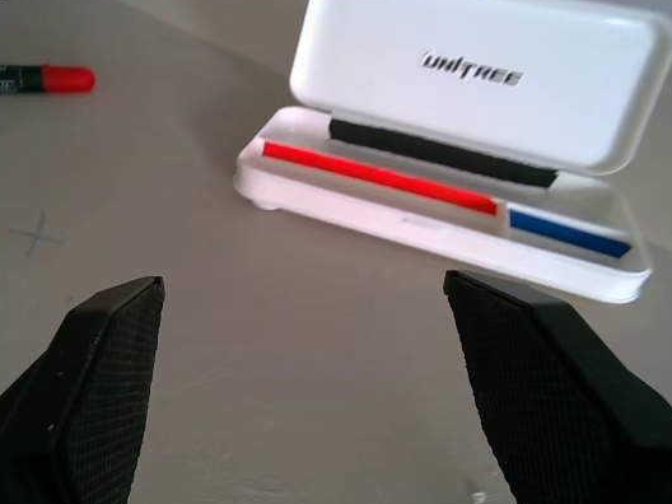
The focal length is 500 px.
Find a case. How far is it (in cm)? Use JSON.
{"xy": [476, 71], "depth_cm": 25.7}
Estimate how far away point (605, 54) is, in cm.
23.7
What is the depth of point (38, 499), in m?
0.058
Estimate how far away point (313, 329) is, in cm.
21.3
